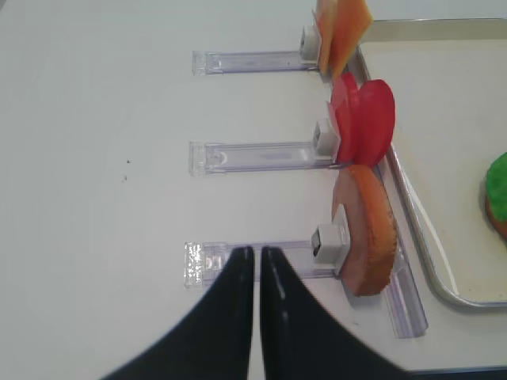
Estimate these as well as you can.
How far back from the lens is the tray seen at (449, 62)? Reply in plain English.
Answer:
The distance from the camera to the tray is 17.9 inches.
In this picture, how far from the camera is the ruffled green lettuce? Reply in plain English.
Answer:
The ruffled green lettuce appears at a camera distance of 12.6 inches.
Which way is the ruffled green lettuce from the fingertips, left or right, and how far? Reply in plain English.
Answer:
The TCP must translate sideways to align with the ruffled green lettuce, by 7.7 inches to the right.
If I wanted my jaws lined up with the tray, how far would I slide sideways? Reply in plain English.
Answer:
The side-to-side move that centers the gripper on the tray is 9.0 inches to the right.
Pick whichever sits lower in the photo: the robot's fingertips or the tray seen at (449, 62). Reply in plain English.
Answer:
The robot's fingertips are lower in the photo.
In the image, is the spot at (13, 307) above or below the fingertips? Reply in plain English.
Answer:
In the image, the spot at (13, 307) is below the fingertips.
